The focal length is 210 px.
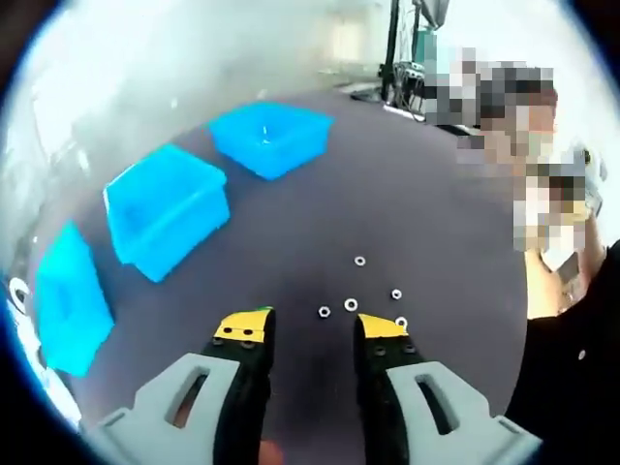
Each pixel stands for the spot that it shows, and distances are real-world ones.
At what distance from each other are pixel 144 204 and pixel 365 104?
0.62m

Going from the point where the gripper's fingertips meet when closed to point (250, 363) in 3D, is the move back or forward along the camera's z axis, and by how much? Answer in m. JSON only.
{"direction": "back", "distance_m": 0.060}

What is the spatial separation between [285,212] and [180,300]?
142mm

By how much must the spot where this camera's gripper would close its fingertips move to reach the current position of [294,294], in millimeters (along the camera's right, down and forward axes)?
(-15, 5, 37)

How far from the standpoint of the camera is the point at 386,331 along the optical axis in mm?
85

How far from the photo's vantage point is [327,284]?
16.8cm

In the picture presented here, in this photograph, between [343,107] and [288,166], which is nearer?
[288,166]

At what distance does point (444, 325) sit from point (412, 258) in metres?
0.07

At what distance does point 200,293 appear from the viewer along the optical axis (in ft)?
0.51

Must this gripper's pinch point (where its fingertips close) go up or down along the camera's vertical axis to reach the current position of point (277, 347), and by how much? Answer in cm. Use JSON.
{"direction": "down", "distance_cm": 3.8}

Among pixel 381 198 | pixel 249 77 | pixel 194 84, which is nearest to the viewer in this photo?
pixel 381 198

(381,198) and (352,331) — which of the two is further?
(381,198)

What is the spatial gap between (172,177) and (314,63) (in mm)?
687

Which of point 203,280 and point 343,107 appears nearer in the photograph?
point 203,280

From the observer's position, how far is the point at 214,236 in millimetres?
196

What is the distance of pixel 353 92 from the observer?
1.821ft

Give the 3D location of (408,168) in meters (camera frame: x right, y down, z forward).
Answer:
(0.147, -0.093, 0.296)

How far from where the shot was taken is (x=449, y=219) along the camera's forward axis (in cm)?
22.4

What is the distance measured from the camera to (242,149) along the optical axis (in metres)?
0.25

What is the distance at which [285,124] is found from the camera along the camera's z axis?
32.7 cm

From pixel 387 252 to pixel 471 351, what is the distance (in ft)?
0.43

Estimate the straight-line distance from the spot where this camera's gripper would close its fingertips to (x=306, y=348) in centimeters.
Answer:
4.0

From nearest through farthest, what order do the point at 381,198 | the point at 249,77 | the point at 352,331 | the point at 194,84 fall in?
the point at 352,331 → the point at 381,198 → the point at 194,84 → the point at 249,77

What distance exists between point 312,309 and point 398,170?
23.9 cm

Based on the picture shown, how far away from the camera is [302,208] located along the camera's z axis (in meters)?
0.23

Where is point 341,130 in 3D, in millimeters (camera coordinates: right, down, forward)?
(51, -194, 382)

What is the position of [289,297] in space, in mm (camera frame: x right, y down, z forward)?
(-22, 58, 159)
